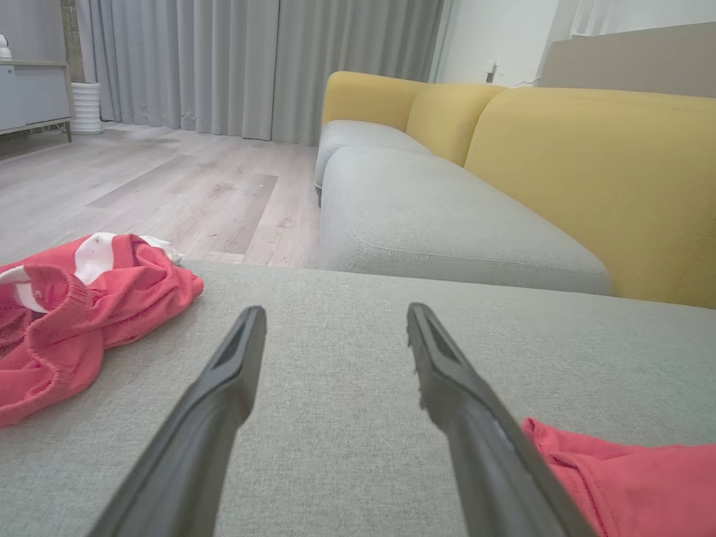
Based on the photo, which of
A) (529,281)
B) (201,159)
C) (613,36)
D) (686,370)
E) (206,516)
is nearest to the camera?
(206,516)

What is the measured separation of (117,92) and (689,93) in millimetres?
4037

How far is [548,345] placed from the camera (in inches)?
14.25

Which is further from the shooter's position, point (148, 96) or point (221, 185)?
point (148, 96)

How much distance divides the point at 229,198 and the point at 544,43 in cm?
163.7

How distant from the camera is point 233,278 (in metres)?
0.41

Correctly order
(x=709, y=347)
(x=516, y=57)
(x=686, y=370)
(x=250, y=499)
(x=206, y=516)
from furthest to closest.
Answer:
1. (x=516, y=57)
2. (x=709, y=347)
3. (x=686, y=370)
4. (x=250, y=499)
5. (x=206, y=516)

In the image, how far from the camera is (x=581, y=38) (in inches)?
59.18

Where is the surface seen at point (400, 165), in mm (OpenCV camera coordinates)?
(137, -339, 1226)

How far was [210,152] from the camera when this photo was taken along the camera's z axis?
273.5cm

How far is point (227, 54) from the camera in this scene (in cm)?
323.5

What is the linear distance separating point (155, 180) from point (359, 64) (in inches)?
91.82

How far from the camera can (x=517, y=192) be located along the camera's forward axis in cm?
121.8

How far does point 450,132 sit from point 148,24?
9.757 feet

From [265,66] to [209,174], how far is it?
68.10 inches

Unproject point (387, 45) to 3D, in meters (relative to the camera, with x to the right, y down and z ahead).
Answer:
(0.263, -2.018, 3.368)

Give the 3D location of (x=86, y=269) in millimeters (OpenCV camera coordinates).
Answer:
(-234, 1, 297)

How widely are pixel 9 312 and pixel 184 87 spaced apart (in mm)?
3767

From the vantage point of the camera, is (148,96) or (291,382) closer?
(291,382)

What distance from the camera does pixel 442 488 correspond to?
21.3cm

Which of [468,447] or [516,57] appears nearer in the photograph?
[468,447]

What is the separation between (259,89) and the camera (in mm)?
3395

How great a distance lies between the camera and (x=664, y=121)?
29.95 inches
